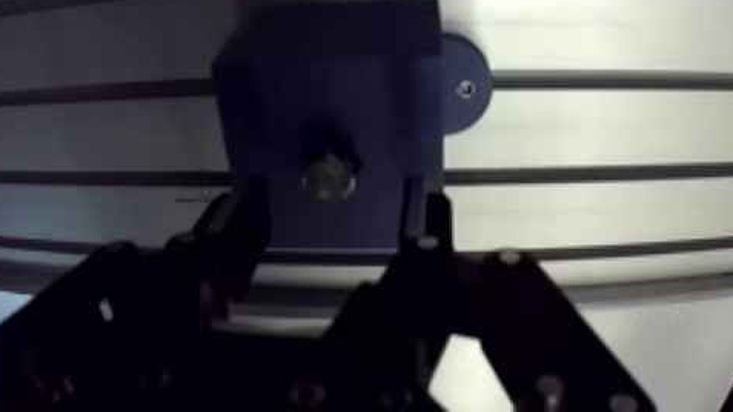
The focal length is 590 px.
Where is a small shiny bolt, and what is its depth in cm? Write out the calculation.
Pixel: (329, 177)
Edges: (303, 177), (355, 177)
Apparent span = 355 - 303 = 52 px
Real span ~ 1.7 cm
Distance from the camera = focal length * real span / apparent span = 590 * 1.7 / 52 = 19.3 cm
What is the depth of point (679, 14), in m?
0.243
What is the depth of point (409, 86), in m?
0.185
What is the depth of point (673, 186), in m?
0.288
